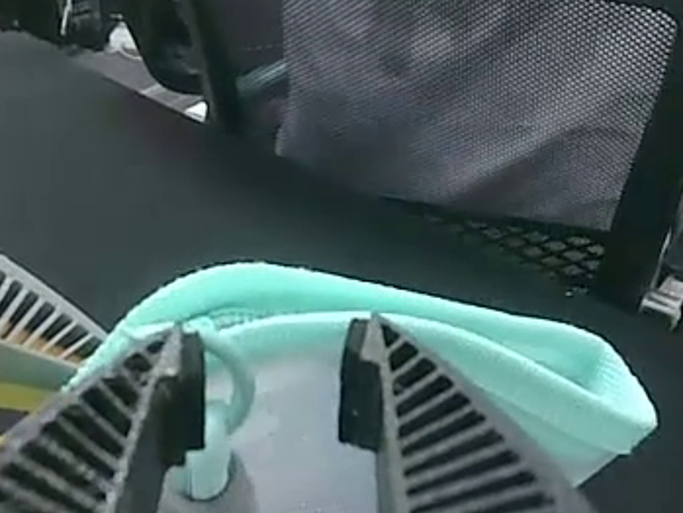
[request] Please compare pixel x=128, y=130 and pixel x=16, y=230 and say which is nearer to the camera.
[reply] Pixel x=16, y=230 is nearer the lens.
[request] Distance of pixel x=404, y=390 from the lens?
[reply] Around 11.6 cm.
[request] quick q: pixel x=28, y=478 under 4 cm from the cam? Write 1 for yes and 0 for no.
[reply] 0
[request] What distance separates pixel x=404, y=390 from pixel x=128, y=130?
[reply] That's roughly 52.7 cm.
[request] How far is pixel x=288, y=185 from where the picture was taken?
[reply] Roughly 57.0 cm.
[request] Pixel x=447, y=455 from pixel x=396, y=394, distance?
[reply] 1.6 cm
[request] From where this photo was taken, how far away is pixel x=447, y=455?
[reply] Estimated at 10.1 cm.
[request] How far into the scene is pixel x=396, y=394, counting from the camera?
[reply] 11.6 cm from the camera.
